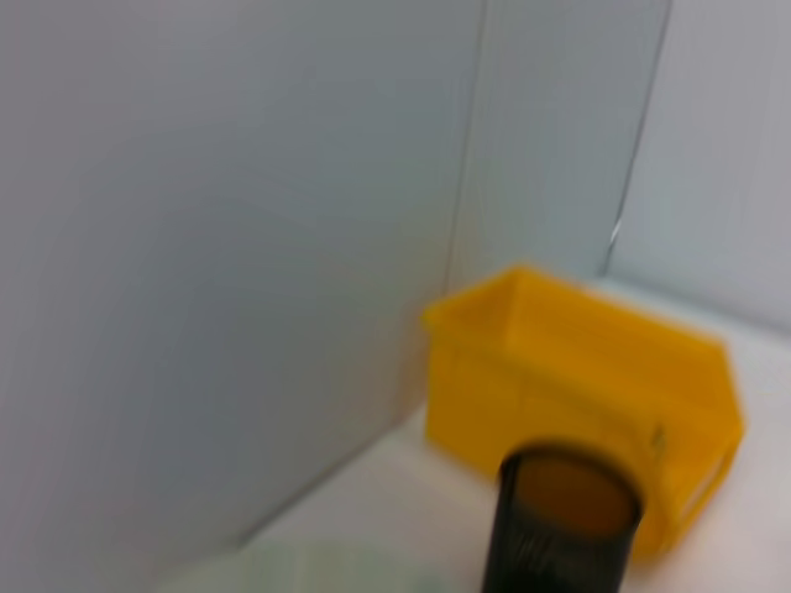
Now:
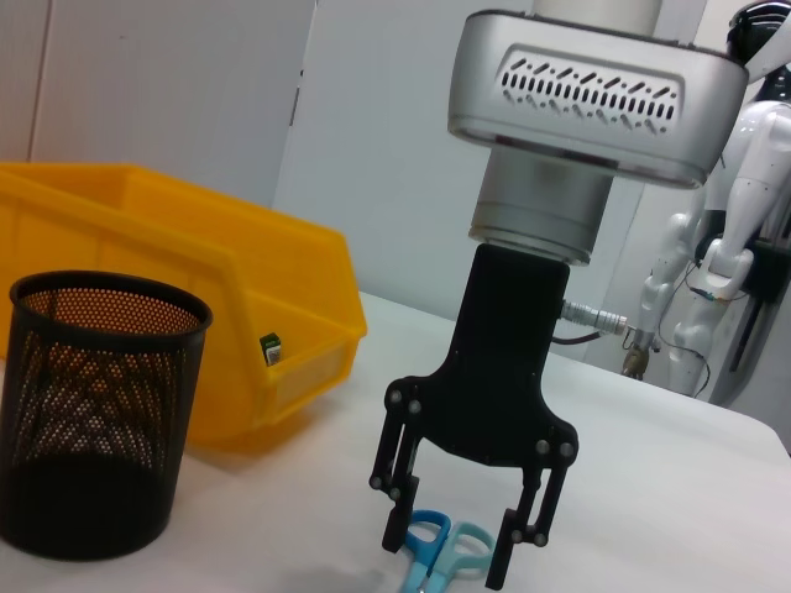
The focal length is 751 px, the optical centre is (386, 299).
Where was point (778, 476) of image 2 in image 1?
out of view
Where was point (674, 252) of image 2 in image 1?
out of view
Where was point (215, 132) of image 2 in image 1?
[572, 194]
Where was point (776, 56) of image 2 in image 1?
out of view
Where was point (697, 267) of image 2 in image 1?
out of view
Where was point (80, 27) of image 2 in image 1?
[481, 170]
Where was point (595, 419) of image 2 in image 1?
out of view
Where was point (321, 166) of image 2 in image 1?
[666, 193]
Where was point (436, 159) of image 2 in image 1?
out of view
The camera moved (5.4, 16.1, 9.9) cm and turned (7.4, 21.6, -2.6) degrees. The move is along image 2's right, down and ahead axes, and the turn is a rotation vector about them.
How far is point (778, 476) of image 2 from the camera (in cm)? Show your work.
Match in image 1: out of view, so can't triangulate
Depth ≈ 63.6 cm
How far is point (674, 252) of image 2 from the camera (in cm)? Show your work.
Match in image 1: out of view, so can't triangulate
Depth ≈ 233.9 cm
